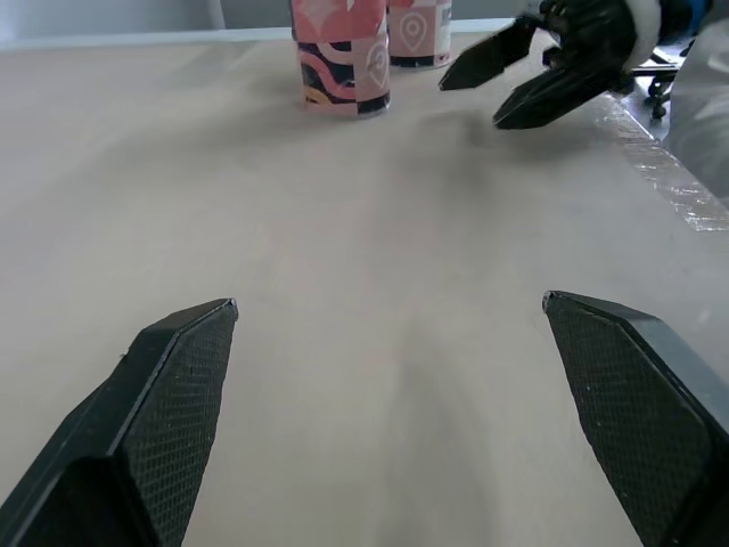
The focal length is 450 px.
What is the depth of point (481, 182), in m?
0.249
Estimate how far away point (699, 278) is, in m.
0.177
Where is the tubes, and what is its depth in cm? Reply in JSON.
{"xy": [343, 58], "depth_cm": 30.9}
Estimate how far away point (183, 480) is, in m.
0.070
